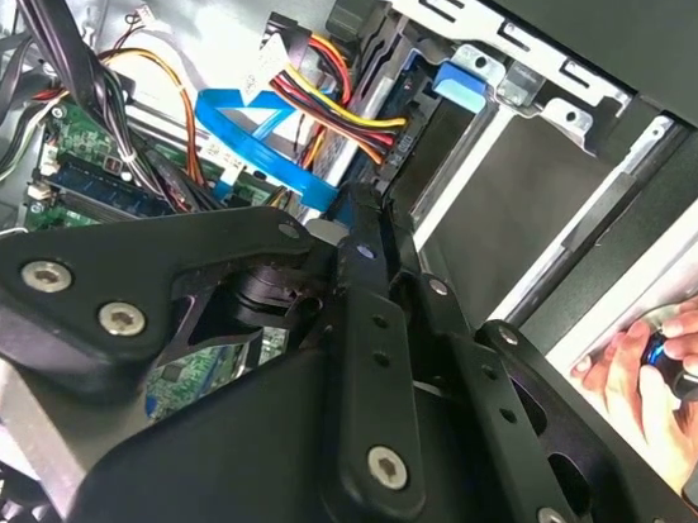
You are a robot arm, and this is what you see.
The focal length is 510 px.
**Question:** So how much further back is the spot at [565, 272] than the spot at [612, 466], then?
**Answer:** Seen from the camera, the spot at [565, 272] lies further off than the spot at [612, 466] by about 0.087 m.

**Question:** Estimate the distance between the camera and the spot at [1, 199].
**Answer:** The spot at [1, 199] sits 0.332 m from the camera.

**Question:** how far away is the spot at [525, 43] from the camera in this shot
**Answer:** In this image, the depth of the spot at [525, 43] is roughly 0.140 m.

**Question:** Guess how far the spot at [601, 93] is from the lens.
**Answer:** The photo places the spot at [601, 93] at a depth of 0.147 m.

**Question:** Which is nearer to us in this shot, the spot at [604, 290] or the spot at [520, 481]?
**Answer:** Of the spot at [604, 290] and the spot at [520, 481], the shallower in depth is the spot at [520, 481].

